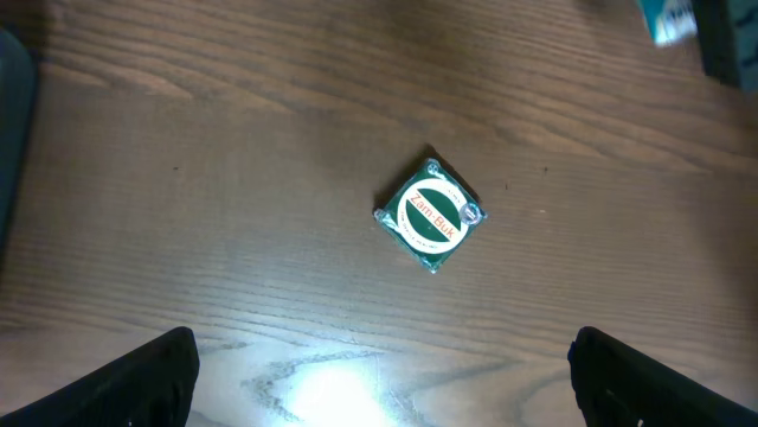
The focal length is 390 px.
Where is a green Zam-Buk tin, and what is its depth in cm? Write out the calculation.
Pixel: (432, 214)
Endpoints: (402, 244), (460, 185)
Size in pixels = √((460 − 402)² + (244 − 185)²) = 83 px
True size ≈ 6.3 cm
Distance from the camera = focal length × true size / size in pixels = 390 × 6.3 / 83 = 29.6 cm
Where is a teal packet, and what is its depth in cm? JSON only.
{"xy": [675, 27], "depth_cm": 24.7}
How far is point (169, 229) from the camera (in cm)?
29.0
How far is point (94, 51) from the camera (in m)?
0.28
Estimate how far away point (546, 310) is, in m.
0.33
